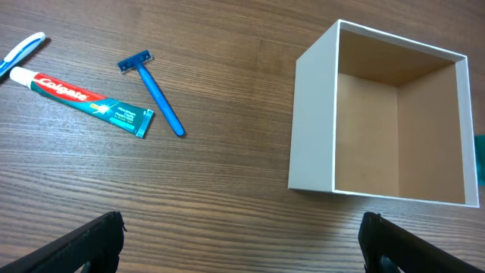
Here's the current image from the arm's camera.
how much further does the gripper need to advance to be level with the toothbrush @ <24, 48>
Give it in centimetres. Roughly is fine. The forward offset of the toothbrush @ <24, 48> from the gripper's fingertips along the approach axis is 21 cm.
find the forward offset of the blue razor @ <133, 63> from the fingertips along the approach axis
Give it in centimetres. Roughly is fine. The forward offset of the blue razor @ <133, 63> from the gripper's fingertips along the approach axis is 23 cm.
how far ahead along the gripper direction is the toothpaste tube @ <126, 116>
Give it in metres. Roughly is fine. Along the tool axis, the toothpaste tube @ <126, 116> sits beyond the tool tip by 0.19 m.
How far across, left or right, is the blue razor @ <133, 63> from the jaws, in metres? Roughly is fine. The sideways correction needed to align the end effector with the blue razor @ <133, 63> is 0.13 m left.
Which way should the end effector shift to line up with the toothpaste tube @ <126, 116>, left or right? Compared with the jaws, the toothpaste tube @ <126, 116> is off to the left.
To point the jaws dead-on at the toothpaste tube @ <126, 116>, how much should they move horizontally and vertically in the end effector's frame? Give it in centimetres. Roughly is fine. The alignment correction needed for the toothpaste tube @ <126, 116> in the gripper frame is 13 cm left and 3 cm down.
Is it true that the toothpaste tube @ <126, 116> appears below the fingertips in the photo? No.
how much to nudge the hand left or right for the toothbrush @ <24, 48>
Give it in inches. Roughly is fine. The sideways correction needed to align the end effector with the toothbrush @ <24, 48> is 10 in left.
